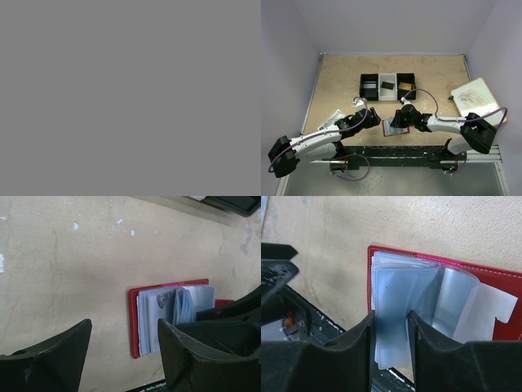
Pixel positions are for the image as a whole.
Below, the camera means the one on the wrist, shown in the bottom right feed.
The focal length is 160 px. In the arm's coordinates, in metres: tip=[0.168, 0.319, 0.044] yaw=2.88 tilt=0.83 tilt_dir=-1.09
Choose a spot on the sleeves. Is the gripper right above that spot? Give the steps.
Sleeves: at (391, 294)
Where the gripper would land: (393, 313)
Gap right in the image ≈ 0.007 m
Gap up in the image ≈ 0.023 m
Image right, in the arm's axes = (cos(yaw), sin(yaw)) = (cos(2.88), sin(2.88)) = (-0.966, 0.259)
Image up, in the arm's axes = (-sin(yaw), cos(yaw)) = (-0.259, -0.966)
Move = gap right × image right + gap up × image up = 0.007 × (-0.966, 0.259) + 0.023 × (-0.259, -0.966) = (-0.013, -0.020) m
New position = tip + move = (0.168, 0.319) + (-0.013, -0.020) = (0.155, 0.299) m
Length of the move = √((-0.013)² + (-0.020)²) = 0.024 m
Lined up (within 0.02 m)? 0.024 ≥ 0.02, so no
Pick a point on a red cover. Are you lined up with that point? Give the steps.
Red cover: at (501, 273)
Where the gripper would land: (393, 313)
Gap right in the image ≈ 0.077 m
Gap up in the image ≈ 0.040 m
Image right, in the arm's axes = (cos(yaw), sin(yaw)) = (cos(2.88), sin(2.88)) = (-0.966, 0.259)
Image up, in the arm's axes = (-sin(yaw), cos(yaw)) = (-0.259, -0.966)
Move = gap right × image right + gap up × image up = 0.077 × (-0.966, 0.259) + 0.040 × (-0.259, -0.966) = (-0.085, -0.019) m
New position = tip + move = (0.168, 0.319) + (-0.085, -0.019) = (0.083, 0.300) m
Length of the move = √((-0.085)² + (-0.019)²) = 0.087 m
Lined up (within 0.02 m)? 0.087 ≥ 0.02, so no
